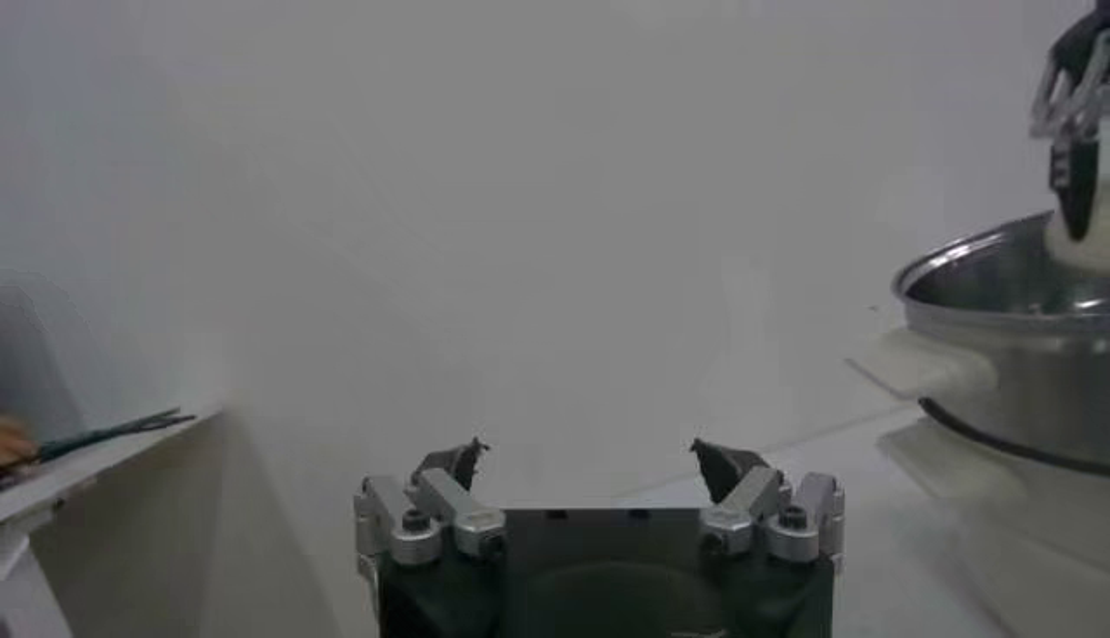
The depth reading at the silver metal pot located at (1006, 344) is 276mm.
